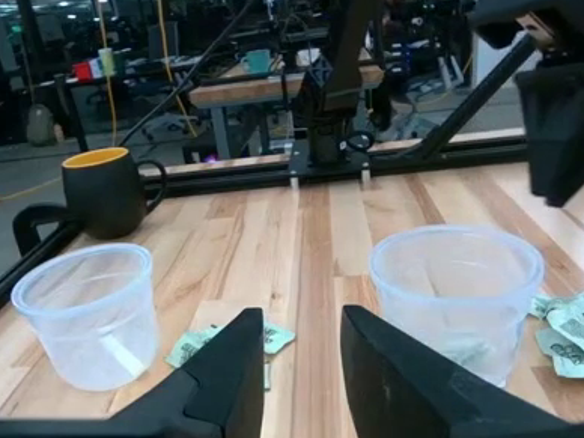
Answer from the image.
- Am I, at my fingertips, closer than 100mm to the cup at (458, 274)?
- no
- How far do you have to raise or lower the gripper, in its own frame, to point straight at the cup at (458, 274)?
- down 75mm
